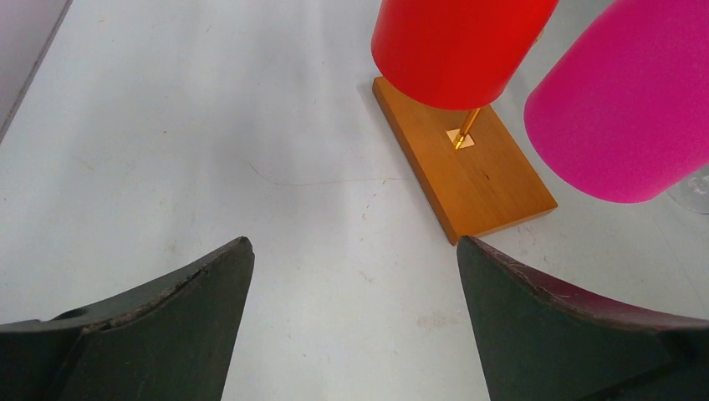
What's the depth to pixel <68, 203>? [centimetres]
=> 31.8 centimetres
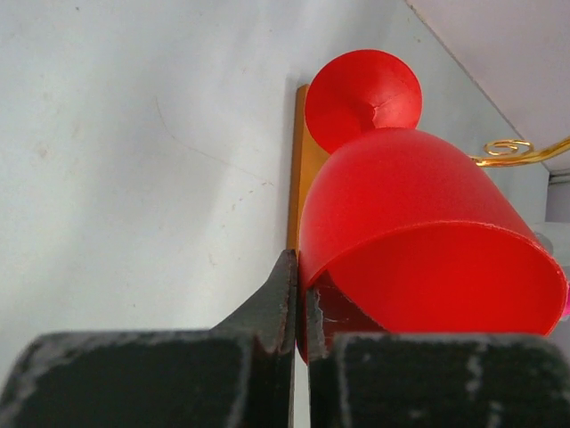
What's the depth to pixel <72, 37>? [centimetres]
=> 33.6 centimetres
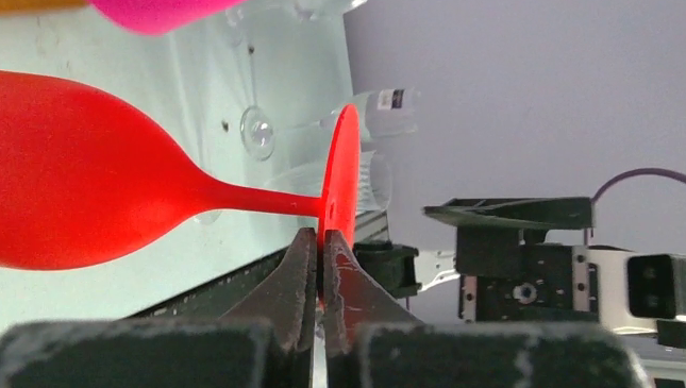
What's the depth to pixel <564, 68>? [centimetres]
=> 79.6 centimetres
